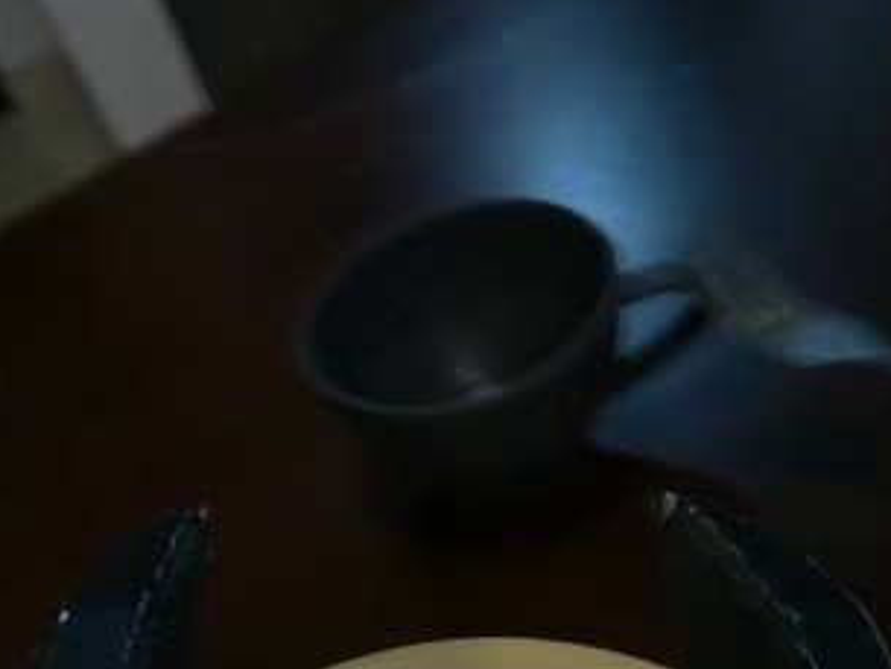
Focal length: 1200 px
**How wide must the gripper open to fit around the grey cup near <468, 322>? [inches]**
3.5

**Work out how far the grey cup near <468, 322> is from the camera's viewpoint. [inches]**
14.6

